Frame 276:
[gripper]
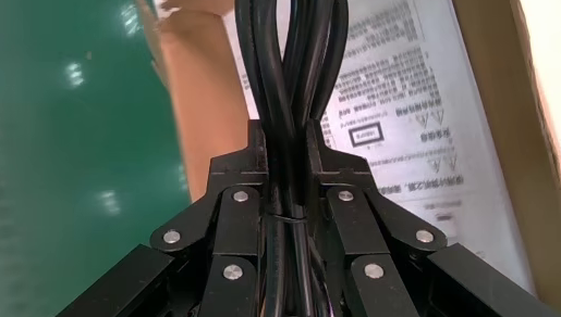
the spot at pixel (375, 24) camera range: 24.1 cm
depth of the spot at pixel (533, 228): 22.0 cm
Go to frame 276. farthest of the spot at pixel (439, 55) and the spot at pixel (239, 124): the spot at pixel (239, 124)
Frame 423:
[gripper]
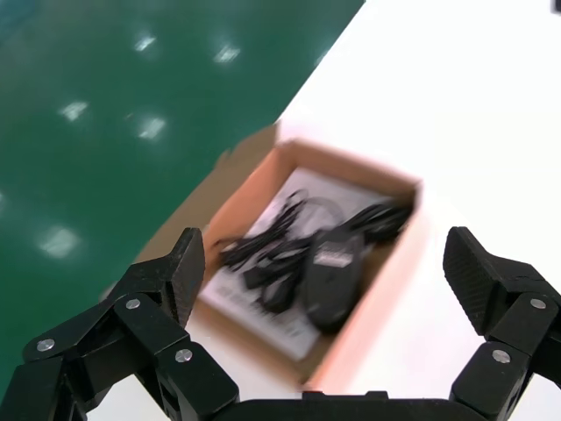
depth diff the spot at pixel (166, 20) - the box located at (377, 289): 156.1 cm
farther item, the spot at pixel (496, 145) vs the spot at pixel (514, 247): the spot at pixel (496, 145)
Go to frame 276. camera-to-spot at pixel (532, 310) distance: 8.9 cm
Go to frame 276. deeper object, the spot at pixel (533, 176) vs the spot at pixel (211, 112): the spot at pixel (211, 112)
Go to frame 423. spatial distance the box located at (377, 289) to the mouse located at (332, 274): 4.7 cm
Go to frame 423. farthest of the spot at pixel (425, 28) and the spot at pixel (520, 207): the spot at pixel (425, 28)
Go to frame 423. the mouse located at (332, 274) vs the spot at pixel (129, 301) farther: the mouse located at (332, 274)
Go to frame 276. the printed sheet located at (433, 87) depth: 23.1 cm
